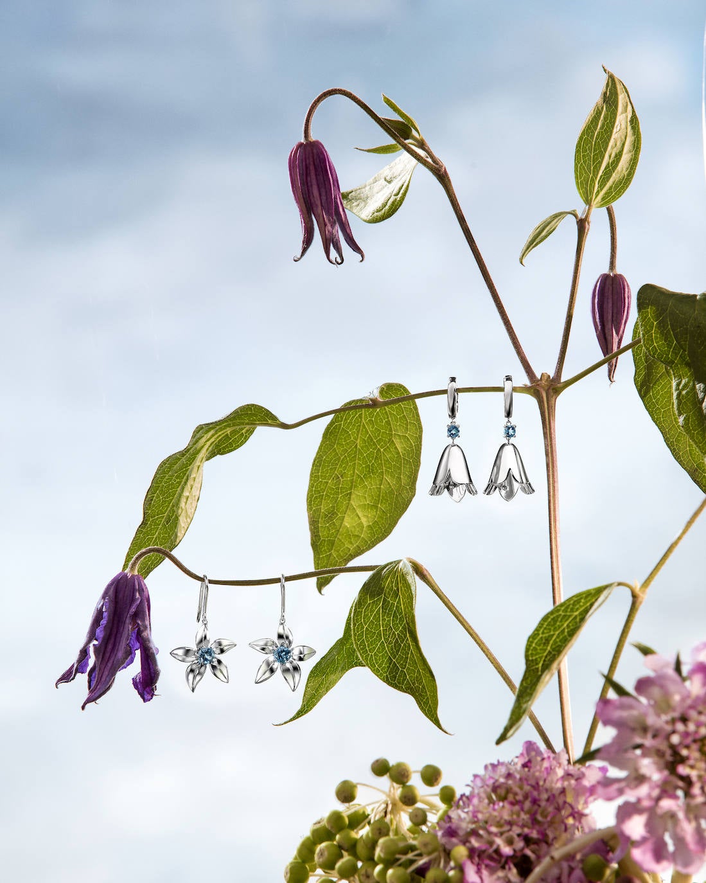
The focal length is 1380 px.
Operator: Distance, the pointed leaf at (363, 479) to the silver jewelry at (453, 457)? I need it in m.
Robot: 0.040 metres.
Operator: Distance, the plant stem at (476, 639) to the silver earring at (508, 457)? I need it in m.
Robot: 0.053 metres.
Operator: Distance, the drooping purple flower at (118, 640) to pixel (598, 133)? I need it in m.
Robot: 0.194 metres.
